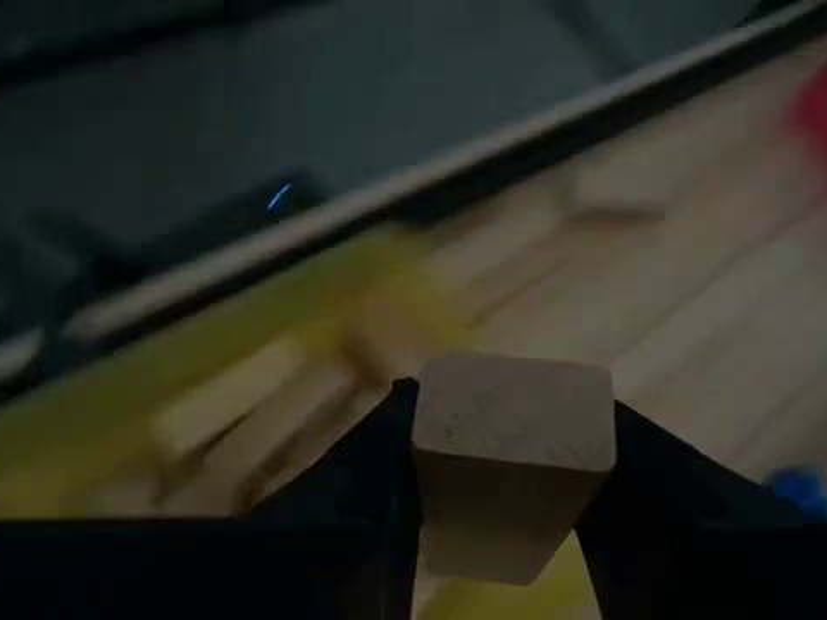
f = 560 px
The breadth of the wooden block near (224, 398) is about 2.4 centimetres.
